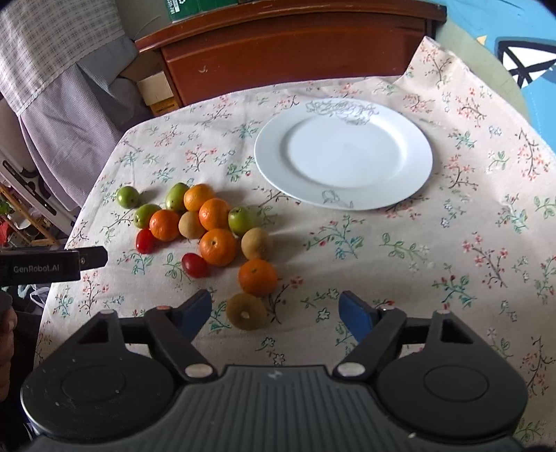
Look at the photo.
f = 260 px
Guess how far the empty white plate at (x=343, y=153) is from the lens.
~27.3cm
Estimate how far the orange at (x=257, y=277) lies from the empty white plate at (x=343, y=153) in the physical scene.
~17.4cm
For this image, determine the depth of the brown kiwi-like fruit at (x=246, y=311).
~17.1cm
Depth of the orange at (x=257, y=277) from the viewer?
~18.6cm
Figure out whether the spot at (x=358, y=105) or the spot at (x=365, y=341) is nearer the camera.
the spot at (x=365, y=341)
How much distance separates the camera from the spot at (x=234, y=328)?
~18.9cm
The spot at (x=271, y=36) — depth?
~30.4cm
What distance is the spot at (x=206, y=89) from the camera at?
~38.5cm
